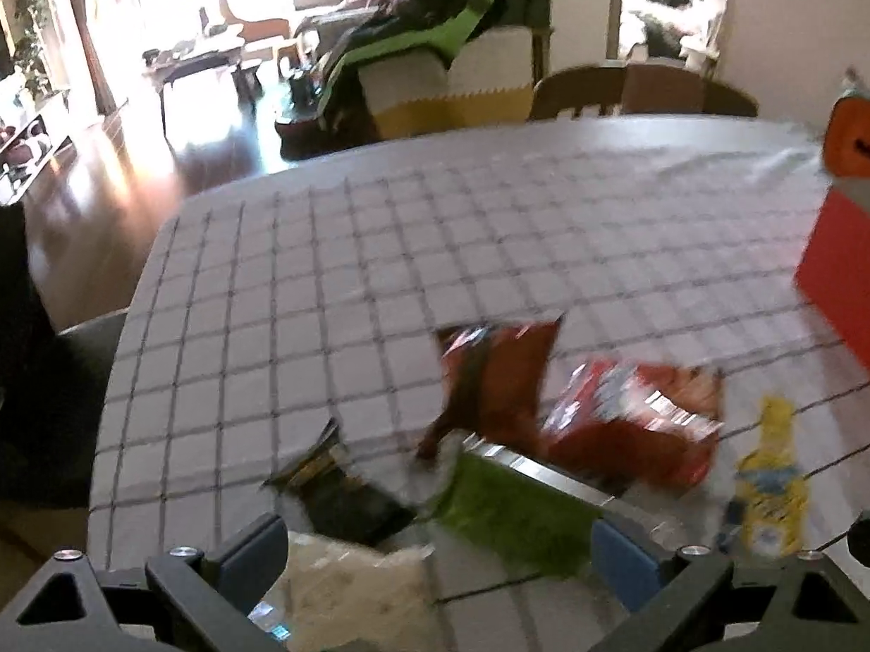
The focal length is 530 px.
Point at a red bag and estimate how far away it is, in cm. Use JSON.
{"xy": [637, 419], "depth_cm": 26.3}
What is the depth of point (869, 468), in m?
0.277
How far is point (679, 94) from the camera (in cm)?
76.8
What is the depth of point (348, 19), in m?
2.031
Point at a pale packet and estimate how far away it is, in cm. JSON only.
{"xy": [354, 594], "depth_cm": 20.8}
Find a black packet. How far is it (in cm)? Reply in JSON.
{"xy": [338, 488], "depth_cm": 26.3}
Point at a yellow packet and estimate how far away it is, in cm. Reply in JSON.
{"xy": [770, 482], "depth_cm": 26.9}
